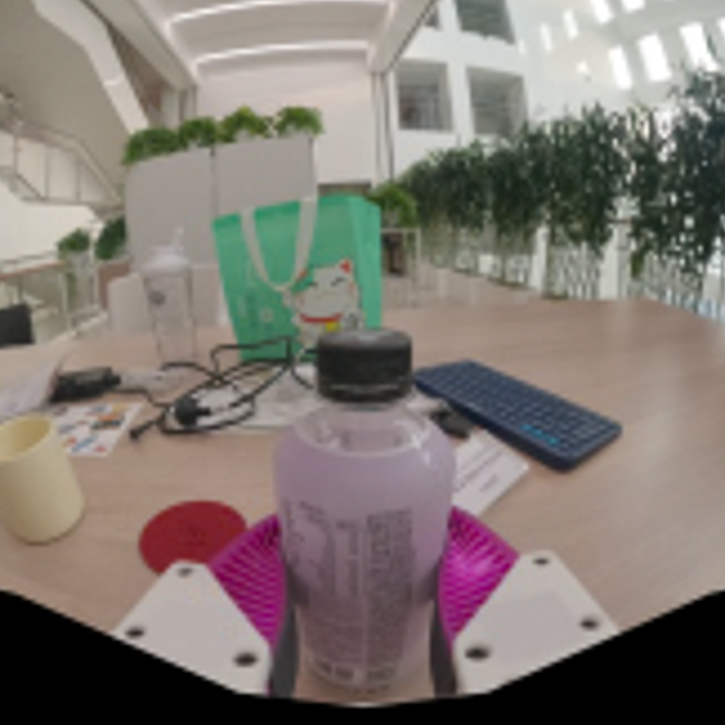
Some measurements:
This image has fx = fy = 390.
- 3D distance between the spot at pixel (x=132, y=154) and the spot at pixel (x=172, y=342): 2.993 m.
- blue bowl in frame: N.
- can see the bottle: Y.
